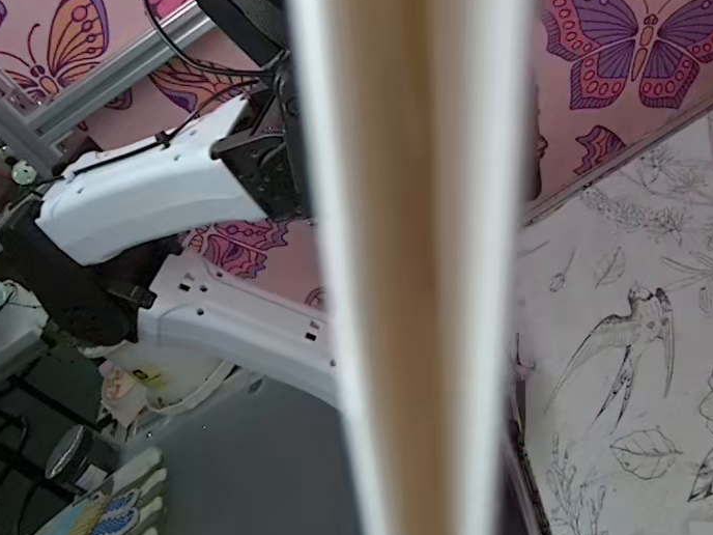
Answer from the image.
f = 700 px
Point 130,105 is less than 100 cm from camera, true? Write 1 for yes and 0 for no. 1
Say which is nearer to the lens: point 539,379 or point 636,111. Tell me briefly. Of point 539,379 and point 636,111, the lower depth value goes to point 539,379.
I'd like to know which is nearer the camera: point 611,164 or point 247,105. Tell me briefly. Between point 611,164 and point 247,105, the lens is nearest to point 247,105.
